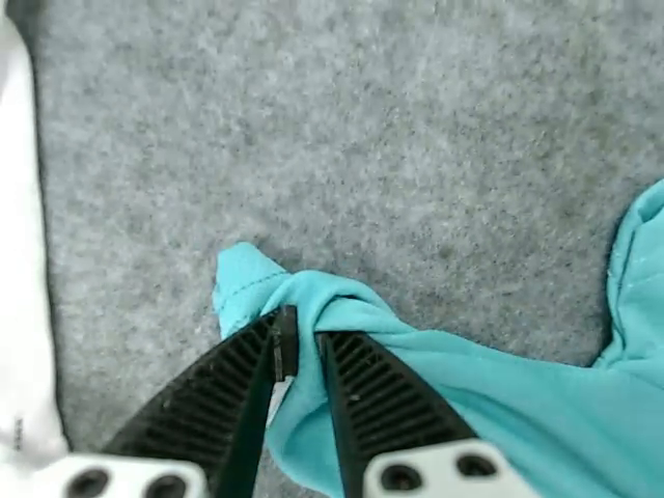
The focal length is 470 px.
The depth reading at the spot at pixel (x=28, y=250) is 5 inches.
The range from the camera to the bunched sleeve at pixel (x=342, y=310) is 5 inches.
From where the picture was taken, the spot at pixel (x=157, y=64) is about 5 inches away.
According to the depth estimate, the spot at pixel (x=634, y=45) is 5 inches from the camera.
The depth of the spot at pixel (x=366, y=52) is 5 inches.
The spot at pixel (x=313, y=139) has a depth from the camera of 5 inches.
